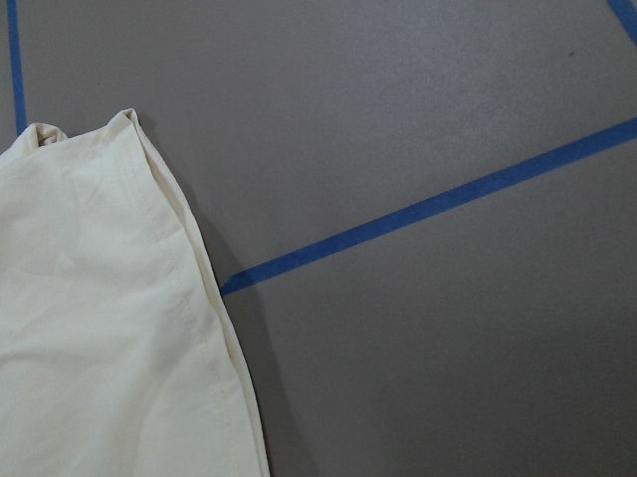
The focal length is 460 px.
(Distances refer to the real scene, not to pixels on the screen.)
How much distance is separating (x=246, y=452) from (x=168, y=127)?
0.723ft

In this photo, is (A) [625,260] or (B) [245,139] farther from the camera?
(B) [245,139]

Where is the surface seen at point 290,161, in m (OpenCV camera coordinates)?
(-0.018, -0.048, 0.290)

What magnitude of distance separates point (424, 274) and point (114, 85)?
0.27 meters

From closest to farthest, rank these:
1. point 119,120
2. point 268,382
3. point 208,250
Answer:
point 268,382, point 208,250, point 119,120

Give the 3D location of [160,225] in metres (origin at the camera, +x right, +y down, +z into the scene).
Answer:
(-0.098, -0.007, 0.285)

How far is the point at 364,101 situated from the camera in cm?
28.4

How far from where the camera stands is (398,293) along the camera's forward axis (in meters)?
0.25

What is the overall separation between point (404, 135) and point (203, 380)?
7.12 inches

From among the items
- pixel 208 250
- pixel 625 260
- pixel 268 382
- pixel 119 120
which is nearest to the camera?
pixel 625 260

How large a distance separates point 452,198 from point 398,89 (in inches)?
3.06

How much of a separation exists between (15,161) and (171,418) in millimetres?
209

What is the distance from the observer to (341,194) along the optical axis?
27.4cm

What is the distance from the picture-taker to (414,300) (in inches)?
9.69

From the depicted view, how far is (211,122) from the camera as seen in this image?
0.32 meters

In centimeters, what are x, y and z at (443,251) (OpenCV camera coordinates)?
(6.7, 0.8, 24.8)

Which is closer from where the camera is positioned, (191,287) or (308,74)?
(191,287)

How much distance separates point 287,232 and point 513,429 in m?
0.16

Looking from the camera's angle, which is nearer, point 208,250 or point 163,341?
point 163,341

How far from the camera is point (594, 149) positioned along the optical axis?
9.31 inches

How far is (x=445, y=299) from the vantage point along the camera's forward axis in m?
0.24

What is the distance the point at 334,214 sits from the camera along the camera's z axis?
0.27 m

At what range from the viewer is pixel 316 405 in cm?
24.7
